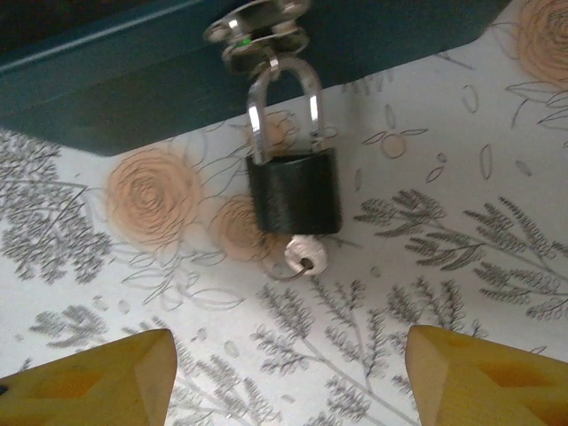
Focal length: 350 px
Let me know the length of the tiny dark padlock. 5.5 centimetres
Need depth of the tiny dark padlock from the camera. 11.2 centimetres
